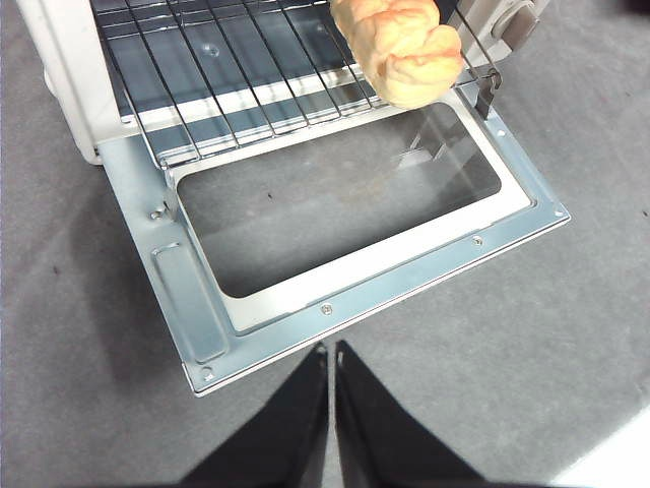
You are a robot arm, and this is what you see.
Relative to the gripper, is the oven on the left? yes
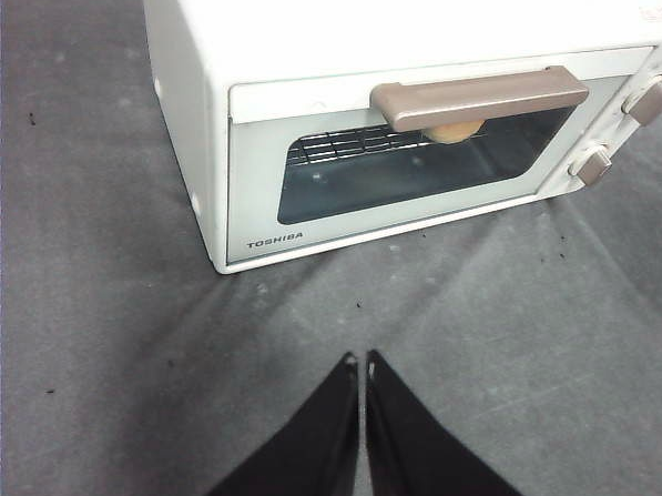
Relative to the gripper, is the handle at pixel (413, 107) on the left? no
